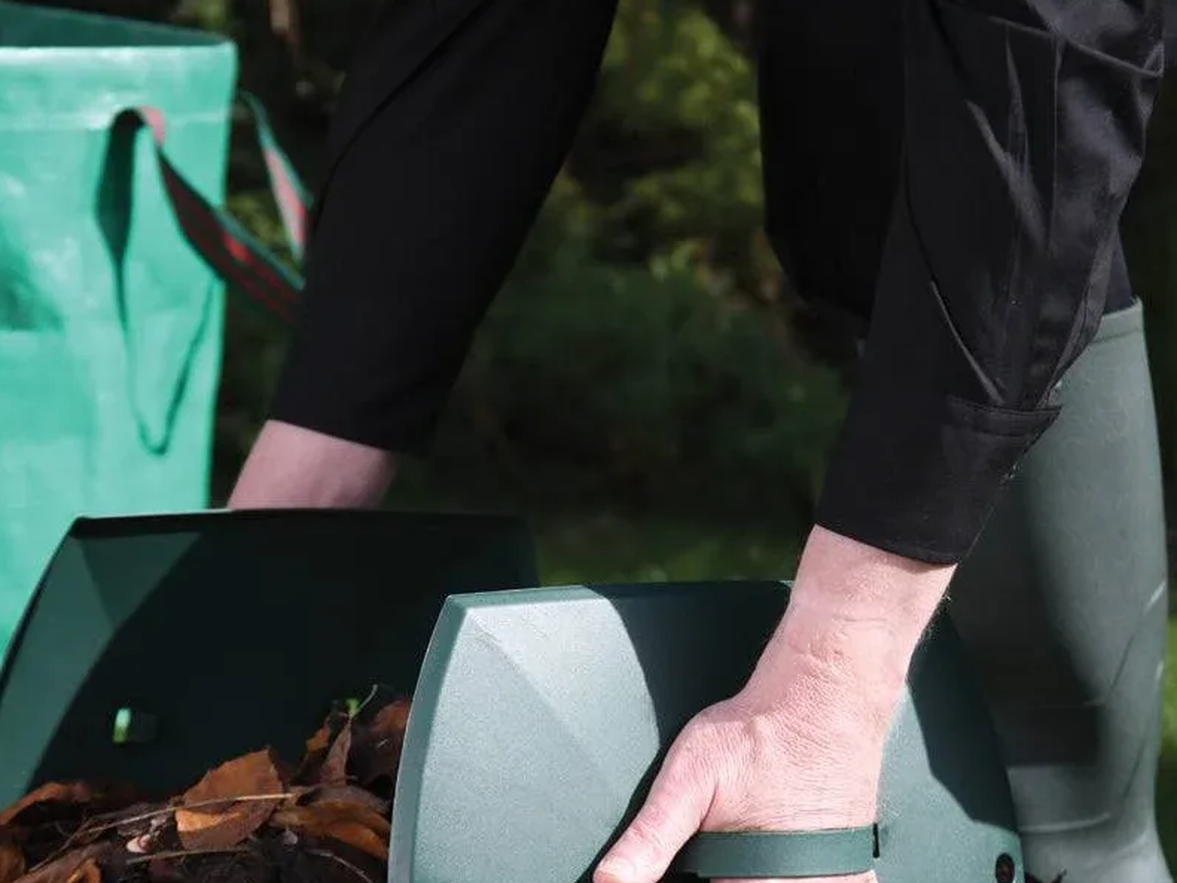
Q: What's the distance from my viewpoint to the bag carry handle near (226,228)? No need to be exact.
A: ~2.4 metres
